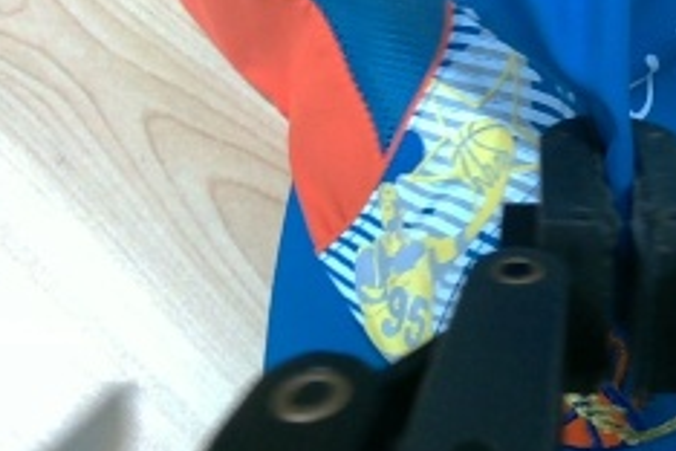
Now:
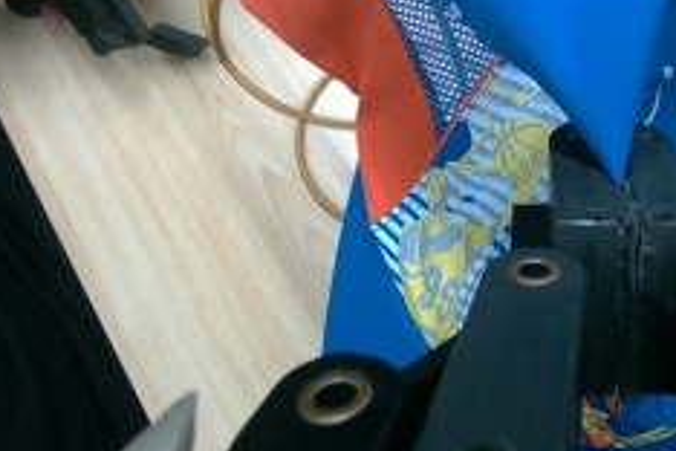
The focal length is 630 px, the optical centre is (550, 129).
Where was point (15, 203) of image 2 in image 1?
out of view
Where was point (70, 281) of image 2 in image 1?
out of view
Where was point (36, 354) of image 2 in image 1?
out of view
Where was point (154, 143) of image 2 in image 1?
out of view
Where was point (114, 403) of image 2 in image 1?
out of view
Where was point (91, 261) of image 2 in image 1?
out of view
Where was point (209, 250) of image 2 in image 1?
out of view
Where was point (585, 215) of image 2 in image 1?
on the gripper
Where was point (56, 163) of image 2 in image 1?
out of view
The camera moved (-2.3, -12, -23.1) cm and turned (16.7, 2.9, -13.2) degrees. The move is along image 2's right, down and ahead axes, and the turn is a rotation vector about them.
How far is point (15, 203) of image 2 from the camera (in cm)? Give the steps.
Match in image 1: out of view, so can't triangulate
Estimated depth ~ 46.3 cm
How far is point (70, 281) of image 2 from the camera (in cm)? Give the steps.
Match in image 1: out of view, so can't triangulate
Estimated depth ~ 44.3 cm
